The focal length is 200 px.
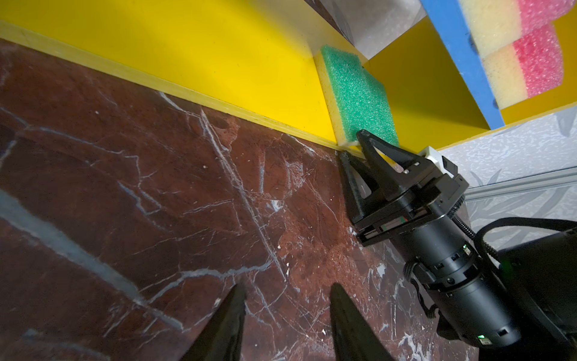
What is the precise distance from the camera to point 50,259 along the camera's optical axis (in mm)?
90

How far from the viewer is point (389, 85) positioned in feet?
1.148

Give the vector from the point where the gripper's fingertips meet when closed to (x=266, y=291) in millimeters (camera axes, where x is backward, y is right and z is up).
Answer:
(-56, -15, -27)

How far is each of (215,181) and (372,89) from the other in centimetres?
27.8

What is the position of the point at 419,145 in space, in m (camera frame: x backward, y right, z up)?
(-0.309, 0.202, 0.050)

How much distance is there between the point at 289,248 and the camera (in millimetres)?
174

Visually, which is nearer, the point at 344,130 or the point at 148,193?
the point at 148,193

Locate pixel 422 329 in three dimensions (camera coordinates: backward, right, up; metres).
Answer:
(-0.284, 0.191, -0.197)

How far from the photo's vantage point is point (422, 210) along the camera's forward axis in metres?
0.169

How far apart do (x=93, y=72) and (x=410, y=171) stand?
250mm

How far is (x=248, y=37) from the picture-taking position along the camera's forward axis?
191mm

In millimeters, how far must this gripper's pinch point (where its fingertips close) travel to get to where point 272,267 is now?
67

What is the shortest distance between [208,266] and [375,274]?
0.667ft

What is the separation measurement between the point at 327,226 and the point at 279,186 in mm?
69

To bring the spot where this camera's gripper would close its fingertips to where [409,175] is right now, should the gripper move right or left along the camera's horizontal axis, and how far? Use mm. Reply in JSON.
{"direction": "right", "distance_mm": 114}

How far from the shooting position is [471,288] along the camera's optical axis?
6.58 inches

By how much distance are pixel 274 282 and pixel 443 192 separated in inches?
6.10

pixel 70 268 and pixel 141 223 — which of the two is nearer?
pixel 70 268

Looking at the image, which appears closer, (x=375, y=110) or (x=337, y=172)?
(x=337, y=172)

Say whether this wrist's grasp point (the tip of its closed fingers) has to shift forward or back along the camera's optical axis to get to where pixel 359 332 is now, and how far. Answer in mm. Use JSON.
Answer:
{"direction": "back", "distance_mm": 30}

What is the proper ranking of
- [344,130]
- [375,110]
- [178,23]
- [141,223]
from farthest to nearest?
1. [375,110]
2. [344,130]
3. [178,23]
4. [141,223]

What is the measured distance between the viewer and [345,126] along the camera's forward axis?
23.9cm

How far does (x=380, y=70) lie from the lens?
1.192 feet

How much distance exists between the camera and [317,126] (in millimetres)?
227

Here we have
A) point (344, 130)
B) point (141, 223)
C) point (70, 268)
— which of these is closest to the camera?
point (70, 268)

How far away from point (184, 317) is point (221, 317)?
0.209 feet

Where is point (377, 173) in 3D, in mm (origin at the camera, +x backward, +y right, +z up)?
(-194, 87, 6)
